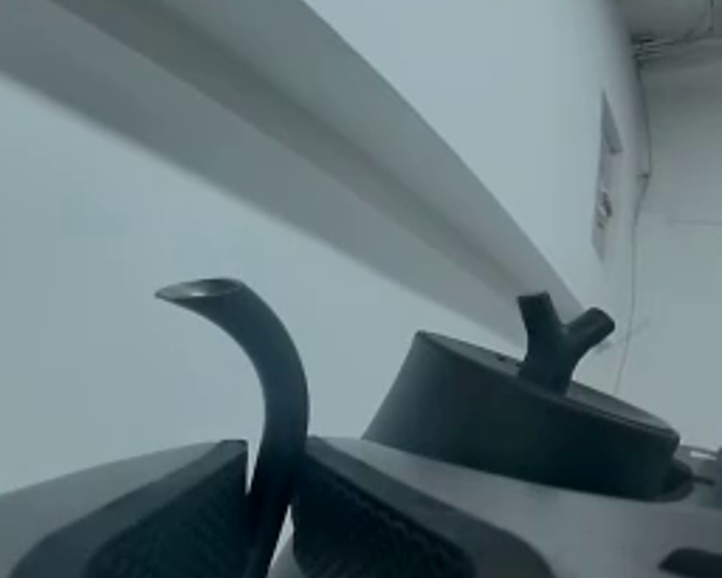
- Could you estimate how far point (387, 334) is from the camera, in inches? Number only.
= 31.4
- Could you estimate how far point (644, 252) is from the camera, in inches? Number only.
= 73.8
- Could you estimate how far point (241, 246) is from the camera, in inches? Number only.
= 20.7
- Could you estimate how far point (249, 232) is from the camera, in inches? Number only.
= 20.9
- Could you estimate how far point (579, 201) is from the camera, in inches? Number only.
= 44.6
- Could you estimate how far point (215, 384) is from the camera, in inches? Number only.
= 20.9
